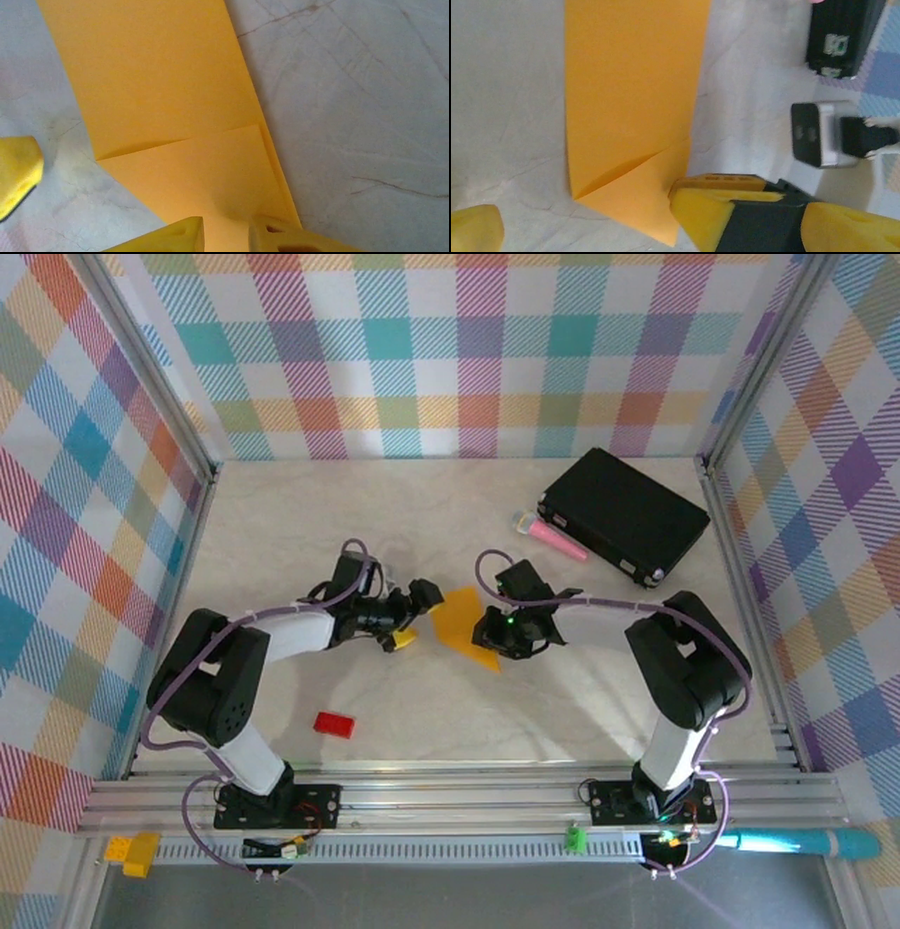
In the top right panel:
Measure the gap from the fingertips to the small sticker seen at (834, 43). 41 cm
